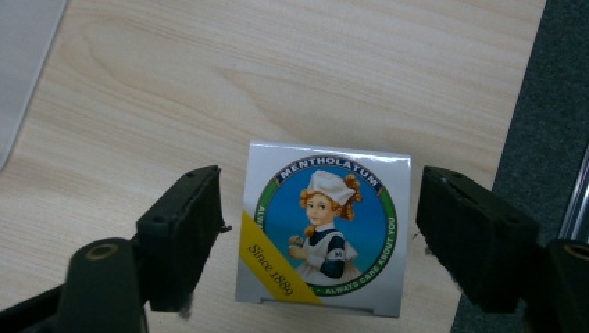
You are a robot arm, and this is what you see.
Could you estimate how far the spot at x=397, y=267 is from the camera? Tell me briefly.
3.2 in or so.
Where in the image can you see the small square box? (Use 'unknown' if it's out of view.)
x=322, y=229
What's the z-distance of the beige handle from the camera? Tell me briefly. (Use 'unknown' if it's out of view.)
unknown
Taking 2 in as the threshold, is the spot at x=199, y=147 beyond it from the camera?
Yes.
